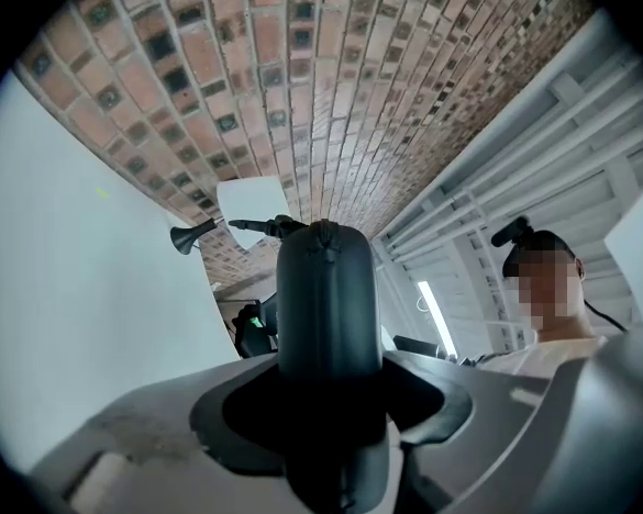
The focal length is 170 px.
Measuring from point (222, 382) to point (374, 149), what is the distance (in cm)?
82.6

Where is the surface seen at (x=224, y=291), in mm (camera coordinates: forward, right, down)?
(1522, -976, 335)

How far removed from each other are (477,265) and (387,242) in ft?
4.859

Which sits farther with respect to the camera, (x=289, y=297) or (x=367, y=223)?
(x=367, y=223)

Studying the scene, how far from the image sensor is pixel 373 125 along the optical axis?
50.0cm

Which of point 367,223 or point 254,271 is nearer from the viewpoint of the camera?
point 254,271

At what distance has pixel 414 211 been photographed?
6.715ft

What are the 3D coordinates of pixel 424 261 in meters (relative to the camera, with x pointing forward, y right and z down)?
(2.431, 1.689, 0.061)

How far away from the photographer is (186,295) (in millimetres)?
385

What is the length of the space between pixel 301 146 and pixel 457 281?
2519mm

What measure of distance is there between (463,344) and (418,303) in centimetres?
106.4

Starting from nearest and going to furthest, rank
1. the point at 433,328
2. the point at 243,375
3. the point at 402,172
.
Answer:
1. the point at 243,375
2. the point at 402,172
3. the point at 433,328

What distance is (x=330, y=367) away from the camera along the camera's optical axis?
7.2cm

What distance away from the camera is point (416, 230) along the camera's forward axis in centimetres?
197.5

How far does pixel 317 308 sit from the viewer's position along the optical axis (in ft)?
0.259

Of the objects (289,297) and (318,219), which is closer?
(289,297)

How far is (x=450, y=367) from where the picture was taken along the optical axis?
0.060 m

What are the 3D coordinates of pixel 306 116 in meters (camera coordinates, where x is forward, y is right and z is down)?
(0.392, -0.047, -0.392)

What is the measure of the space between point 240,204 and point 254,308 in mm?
1144

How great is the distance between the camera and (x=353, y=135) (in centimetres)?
52.0

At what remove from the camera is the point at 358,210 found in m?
1.222

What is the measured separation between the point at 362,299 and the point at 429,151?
43.79 inches

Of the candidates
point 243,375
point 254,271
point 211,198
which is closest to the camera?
point 243,375
